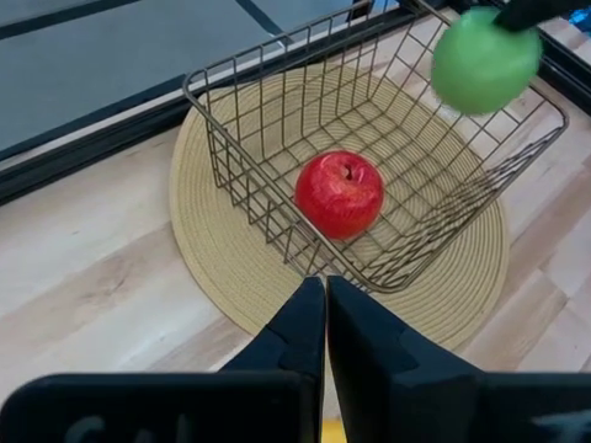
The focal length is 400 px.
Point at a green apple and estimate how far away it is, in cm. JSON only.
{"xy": [485, 62], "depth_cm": 29.0}
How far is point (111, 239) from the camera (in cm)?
35.7
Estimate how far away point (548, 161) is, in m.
0.52
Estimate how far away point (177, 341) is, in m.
0.33
